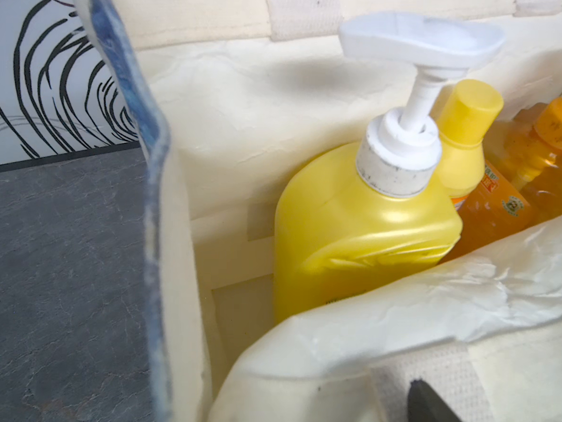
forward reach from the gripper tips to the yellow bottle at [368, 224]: 6.9 cm
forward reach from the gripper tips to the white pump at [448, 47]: 5.0 cm
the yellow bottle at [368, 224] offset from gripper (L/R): right 2.9 cm
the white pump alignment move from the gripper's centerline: right 4.5 cm, then up 8.6 cm
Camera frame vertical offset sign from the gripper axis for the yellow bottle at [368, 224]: up
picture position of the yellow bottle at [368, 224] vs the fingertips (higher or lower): higher
